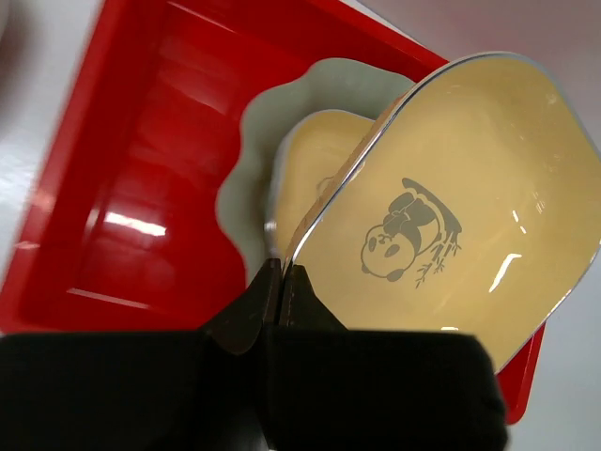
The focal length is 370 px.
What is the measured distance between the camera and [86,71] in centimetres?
22.6

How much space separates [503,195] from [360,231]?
0.083 metres

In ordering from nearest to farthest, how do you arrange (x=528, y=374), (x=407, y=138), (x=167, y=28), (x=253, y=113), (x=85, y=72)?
(x=407, y=138) → (x=85, y=72) → (x=253, y=113) → (x=167, y=28) → (x=528, y=374)

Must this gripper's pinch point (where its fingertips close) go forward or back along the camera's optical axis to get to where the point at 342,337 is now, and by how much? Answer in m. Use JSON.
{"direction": "back", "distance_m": 0.115}

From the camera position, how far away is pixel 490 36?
0.346 meters

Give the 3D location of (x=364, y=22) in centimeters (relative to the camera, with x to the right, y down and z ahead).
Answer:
(5.0, -16.2, 28.7)

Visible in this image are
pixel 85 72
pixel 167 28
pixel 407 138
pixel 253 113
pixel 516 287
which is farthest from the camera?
pixel 167 28

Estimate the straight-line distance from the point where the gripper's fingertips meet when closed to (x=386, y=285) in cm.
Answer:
6.0

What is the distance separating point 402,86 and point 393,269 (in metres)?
0.195

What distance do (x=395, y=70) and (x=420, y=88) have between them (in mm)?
184

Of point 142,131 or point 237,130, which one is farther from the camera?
point 237,130

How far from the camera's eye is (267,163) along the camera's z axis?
0.281m

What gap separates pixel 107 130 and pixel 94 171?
3.0 centimetres

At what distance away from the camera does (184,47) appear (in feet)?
1.028

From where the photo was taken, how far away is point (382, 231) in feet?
0.572

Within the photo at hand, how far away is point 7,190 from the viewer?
275mm

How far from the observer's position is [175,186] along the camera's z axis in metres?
0.313

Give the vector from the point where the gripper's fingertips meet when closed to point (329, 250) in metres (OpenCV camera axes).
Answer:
(0.019, -0.007, 0.017)

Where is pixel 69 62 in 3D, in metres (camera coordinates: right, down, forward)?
(-0.182, -0.131, 0.286)

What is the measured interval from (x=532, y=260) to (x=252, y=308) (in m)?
0.163

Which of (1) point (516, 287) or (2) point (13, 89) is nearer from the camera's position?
(1) point (516, 287)

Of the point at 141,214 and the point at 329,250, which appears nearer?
the point at 329,250

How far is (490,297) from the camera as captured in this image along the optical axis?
194 mm

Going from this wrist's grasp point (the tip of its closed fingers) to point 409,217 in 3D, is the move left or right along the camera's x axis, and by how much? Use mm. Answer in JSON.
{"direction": "right", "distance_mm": 59}

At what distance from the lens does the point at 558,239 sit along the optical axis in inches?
7.20

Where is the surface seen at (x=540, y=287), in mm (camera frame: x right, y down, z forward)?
(121, 29, 184)

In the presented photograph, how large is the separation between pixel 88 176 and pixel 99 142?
0.024 meters
